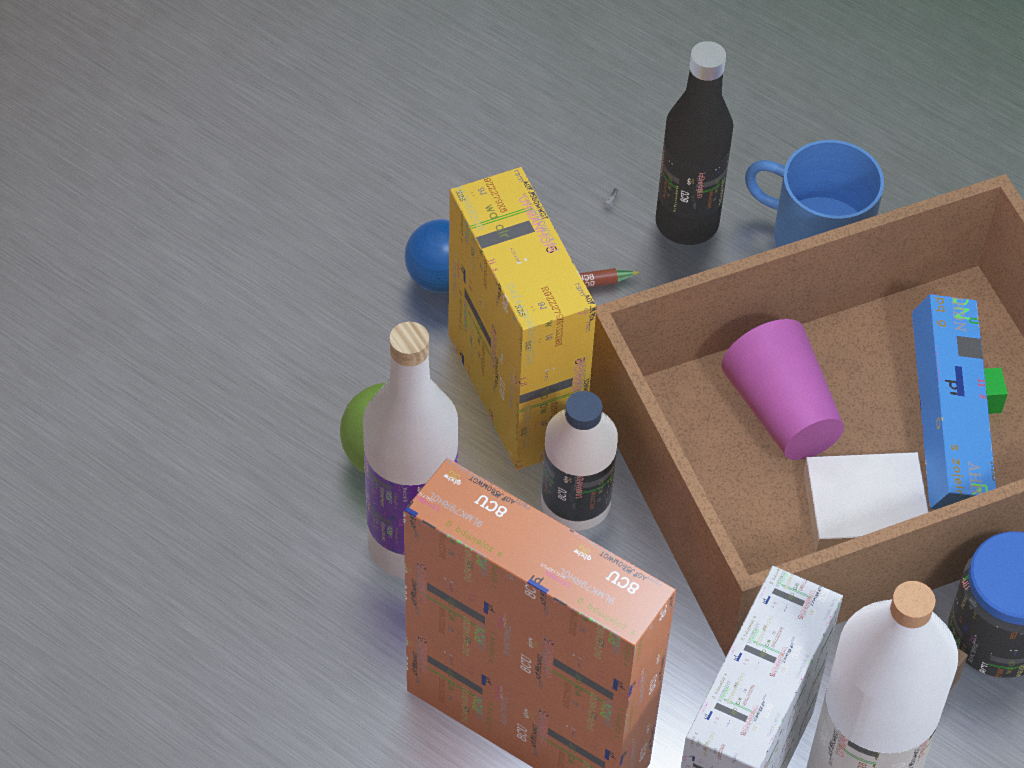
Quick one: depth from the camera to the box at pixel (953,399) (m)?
2.29m
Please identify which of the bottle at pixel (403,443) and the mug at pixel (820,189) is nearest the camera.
The bottle
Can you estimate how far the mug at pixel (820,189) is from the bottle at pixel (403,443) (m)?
0.59m
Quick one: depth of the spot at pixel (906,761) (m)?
2.02m
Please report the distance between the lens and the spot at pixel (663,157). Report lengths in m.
2.40m
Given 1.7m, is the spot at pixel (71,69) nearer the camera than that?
Nope
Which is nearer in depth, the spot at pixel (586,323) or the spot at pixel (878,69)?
The spot at pixel (586,323)
